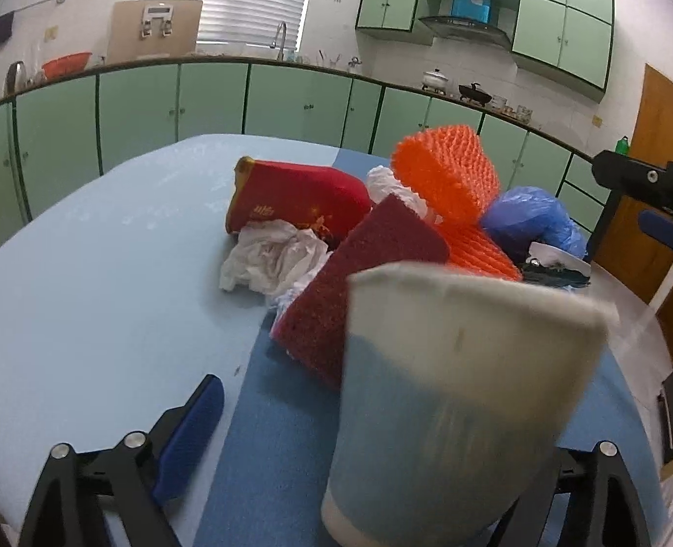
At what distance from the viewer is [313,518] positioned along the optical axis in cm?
7.5

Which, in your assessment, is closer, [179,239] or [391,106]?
[179,239]

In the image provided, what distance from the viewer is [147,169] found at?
30.3 cm

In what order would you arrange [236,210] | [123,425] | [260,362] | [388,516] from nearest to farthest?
[388,516]
[123,425]
[260,362]
[236,210]

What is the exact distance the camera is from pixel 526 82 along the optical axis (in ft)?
5.936

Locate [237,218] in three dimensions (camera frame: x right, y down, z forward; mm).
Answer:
(-54, -31, 158)

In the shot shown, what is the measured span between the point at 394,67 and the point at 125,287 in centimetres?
331.8

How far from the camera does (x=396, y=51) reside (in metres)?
2.453

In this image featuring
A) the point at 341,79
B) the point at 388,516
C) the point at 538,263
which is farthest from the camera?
the point at 341,79

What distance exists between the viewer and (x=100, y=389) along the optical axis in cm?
9.2

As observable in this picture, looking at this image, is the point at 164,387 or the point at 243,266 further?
the point at 243,266

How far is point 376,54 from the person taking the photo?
2.599m

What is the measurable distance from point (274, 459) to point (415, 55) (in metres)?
3.312

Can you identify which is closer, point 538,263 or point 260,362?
point 260,362

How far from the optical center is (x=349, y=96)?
6.722 ft

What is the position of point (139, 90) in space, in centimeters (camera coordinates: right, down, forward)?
(-92.8, -89.6, 100.2)

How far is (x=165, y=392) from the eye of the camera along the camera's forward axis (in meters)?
0.102

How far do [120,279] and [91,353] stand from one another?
0.189 feet

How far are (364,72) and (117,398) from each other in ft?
10.976

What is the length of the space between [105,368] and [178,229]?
127mm

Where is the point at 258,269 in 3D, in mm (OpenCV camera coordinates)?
(-40, -2, 151)

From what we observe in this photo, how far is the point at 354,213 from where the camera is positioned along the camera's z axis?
0.166m

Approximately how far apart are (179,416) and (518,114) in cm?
250.1
